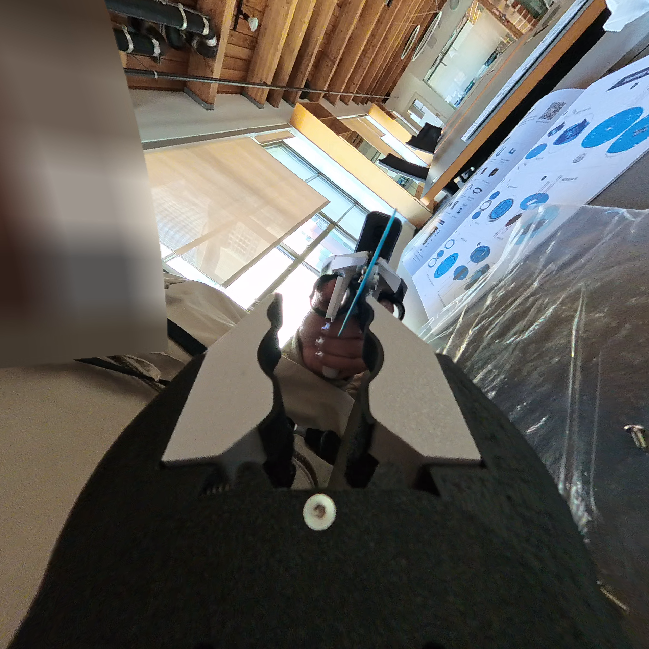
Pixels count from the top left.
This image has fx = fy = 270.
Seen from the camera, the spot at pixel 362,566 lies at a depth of 0.04 metres.
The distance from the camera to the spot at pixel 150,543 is 0.05 metres.
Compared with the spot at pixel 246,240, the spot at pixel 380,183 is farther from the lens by 1.93 metres.
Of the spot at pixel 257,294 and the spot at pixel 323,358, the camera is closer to the spot at pixel 323,358.
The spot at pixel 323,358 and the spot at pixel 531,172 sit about 0.31 metres from each other.
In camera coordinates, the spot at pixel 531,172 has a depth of 0.30 metres.
